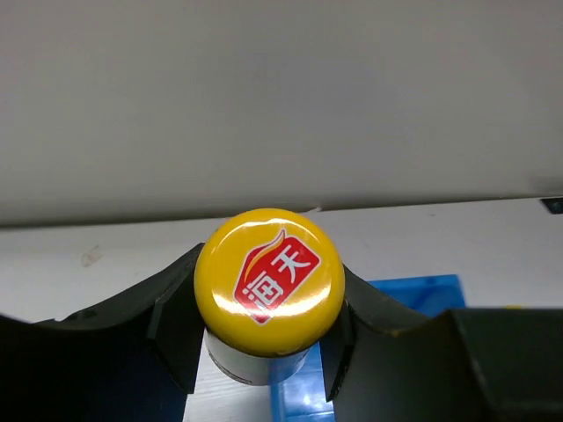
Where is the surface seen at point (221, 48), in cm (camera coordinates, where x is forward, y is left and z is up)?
(34.3, 5.4, 16.5)

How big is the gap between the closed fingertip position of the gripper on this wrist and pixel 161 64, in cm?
28.4

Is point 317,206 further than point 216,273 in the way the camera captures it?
Yes

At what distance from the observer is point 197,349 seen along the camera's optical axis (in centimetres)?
12.3

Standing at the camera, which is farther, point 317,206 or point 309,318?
point 317,206

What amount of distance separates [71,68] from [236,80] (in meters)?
0.164

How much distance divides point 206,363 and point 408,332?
0.392m

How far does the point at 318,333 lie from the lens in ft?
0.294

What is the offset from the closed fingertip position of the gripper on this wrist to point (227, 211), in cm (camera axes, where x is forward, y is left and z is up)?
(39.5, 6.9, 2.1)

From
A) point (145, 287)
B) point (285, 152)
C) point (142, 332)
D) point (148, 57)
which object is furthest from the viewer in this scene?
point (285, 152)

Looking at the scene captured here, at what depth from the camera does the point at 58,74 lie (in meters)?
0.345

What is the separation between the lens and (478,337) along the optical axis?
0.108ft

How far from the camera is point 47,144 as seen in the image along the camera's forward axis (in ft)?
1.346

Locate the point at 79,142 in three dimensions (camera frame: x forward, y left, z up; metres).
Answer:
(0.413, 0.236, 0.086)

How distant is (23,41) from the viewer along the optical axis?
318 mm

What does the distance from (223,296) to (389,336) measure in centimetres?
5.1

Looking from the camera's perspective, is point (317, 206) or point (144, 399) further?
point (317, 206)

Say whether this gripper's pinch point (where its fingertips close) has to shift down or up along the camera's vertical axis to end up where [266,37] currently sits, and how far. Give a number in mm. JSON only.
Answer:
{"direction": "up", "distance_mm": 192}

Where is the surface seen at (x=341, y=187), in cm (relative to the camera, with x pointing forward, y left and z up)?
(53.4, -10.3, 4.1)

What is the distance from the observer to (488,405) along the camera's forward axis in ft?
0.103

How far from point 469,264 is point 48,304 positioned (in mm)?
564

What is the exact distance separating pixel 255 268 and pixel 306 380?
335 millimetres

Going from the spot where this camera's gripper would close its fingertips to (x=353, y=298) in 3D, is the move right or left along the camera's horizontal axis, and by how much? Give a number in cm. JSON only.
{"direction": "right", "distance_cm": 2.5}

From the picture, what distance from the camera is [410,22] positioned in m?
0.342

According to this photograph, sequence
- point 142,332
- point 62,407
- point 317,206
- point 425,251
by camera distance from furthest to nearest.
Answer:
point 317,206
point 425,251
point 142,332
point 62,407

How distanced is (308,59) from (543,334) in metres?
0.374

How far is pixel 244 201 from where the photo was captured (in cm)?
53.3
